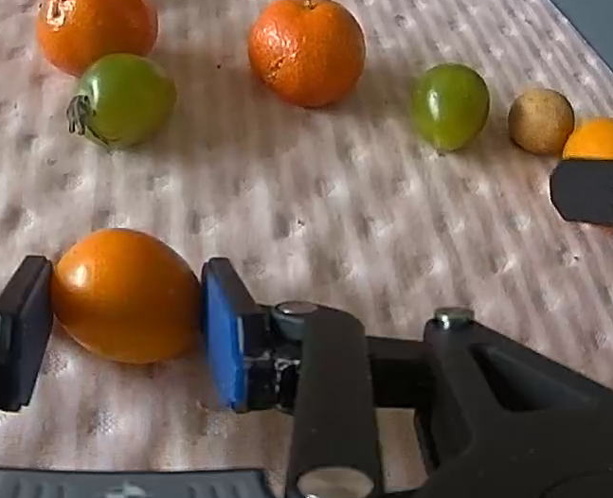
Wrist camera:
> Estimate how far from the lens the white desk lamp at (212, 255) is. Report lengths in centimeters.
not visible
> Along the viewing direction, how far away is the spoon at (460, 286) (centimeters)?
spoon not found
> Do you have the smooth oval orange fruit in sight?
yes
